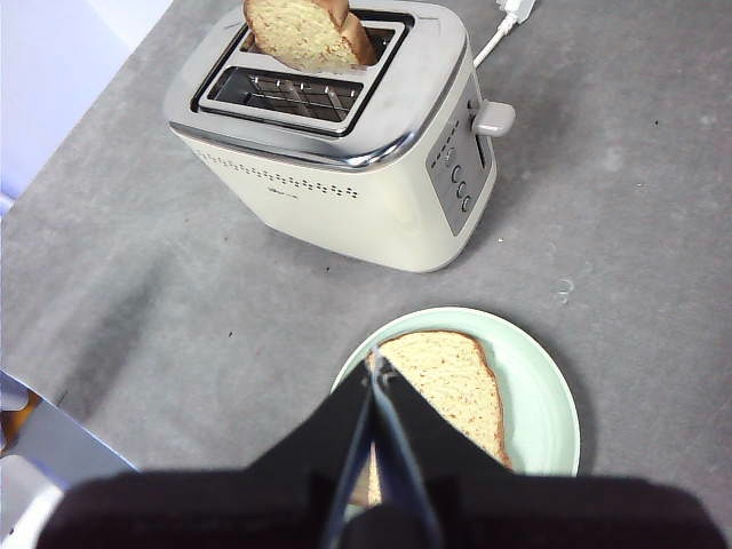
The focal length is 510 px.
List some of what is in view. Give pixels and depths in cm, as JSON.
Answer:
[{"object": "bread", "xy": [446, 383], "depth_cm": 40.9}, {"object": "toaster", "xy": [344, 150], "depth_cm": 34.5}, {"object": "plate", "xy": [538, 400], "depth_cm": 40.1}]

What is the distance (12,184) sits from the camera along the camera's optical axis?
4.300 ft

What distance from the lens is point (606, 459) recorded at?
37.4 centimetres

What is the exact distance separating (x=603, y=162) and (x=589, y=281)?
0.12 m

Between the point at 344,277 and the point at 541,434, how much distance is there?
234mm

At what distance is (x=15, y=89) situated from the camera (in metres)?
1.25

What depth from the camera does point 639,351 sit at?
1.308 feet

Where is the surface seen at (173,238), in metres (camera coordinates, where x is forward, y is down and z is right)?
(0.627, -0.042, -0.245)

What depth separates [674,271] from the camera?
41.6 centimetres

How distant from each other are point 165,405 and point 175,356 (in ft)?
0.17

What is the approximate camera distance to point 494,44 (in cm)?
59.0

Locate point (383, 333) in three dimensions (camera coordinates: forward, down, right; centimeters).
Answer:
(45.7, 5.4, 0.7)

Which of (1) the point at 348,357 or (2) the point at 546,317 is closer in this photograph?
(2) the point at 546,317

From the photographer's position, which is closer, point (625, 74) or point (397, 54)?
point (397, 54)

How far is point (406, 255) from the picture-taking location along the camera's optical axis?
0.45m

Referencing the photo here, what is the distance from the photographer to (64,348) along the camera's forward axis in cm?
60.2

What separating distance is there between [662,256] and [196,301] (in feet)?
1.51

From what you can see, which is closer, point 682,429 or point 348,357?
point 682,429
